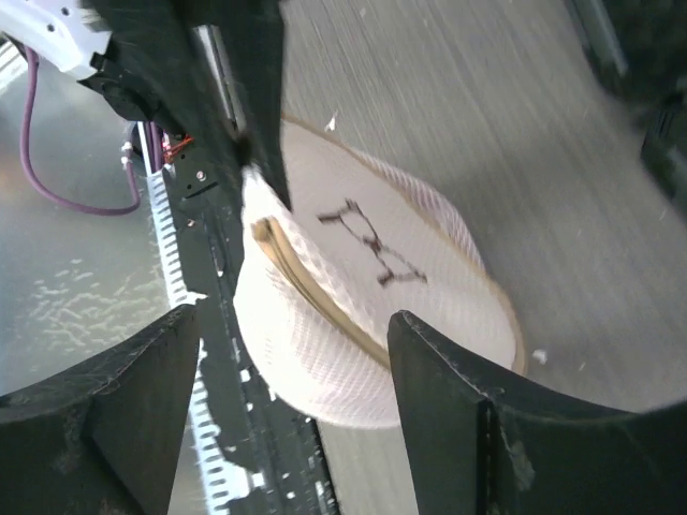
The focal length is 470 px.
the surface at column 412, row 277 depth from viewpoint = 21.0 centimetres
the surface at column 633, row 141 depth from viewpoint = 36.6 centimetres
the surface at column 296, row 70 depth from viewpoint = 49.4 centimetres
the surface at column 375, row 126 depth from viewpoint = 44.7 centimetres
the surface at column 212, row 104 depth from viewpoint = 14.0 centimetres
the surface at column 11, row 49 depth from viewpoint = 71.0 centimetres
